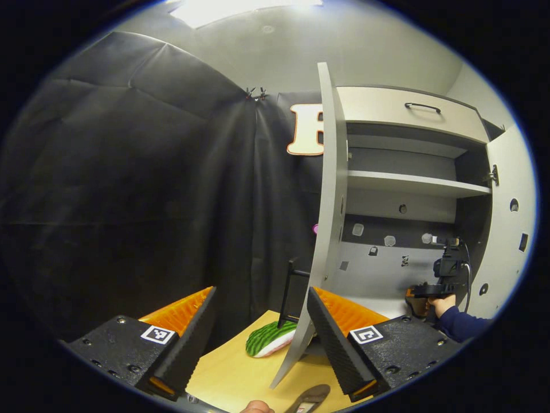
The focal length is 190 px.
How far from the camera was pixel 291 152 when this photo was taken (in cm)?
79.5

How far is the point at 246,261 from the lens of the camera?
796mm

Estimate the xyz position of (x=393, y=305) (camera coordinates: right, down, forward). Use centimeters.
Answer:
(44.1, 40.3, 47.4)

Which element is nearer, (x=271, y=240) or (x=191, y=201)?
(x=191, y=201)

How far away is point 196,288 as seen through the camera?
1.762 ft

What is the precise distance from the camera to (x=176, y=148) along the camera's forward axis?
45.1 cm

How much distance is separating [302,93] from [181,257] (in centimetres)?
100.5

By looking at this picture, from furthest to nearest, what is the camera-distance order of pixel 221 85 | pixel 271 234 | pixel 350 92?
pixel 271 234
pixel 221 85
pixel 350 92

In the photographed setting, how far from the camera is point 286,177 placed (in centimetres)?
80.8

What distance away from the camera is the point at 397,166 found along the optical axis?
559mm

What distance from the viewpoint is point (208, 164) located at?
0.580 metres

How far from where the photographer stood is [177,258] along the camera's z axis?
1.572ft

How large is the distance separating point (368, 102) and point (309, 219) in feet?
1.866

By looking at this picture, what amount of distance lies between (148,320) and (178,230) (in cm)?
46.4

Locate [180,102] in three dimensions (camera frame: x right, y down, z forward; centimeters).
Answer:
(-28.4, -36.5, 42.4)

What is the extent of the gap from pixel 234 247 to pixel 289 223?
26.3 centimetres

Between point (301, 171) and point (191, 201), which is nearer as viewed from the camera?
point (191, 201)

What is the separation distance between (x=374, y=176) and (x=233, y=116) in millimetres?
622

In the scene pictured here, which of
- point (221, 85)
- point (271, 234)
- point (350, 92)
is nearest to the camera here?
point (350, 92)

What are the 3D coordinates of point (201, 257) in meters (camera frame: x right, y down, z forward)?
(-0.248, 0.199, 0.568)

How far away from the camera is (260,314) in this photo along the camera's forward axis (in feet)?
2.775

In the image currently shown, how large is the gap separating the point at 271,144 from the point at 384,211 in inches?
23.49

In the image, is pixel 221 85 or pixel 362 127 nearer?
pixel 362 127
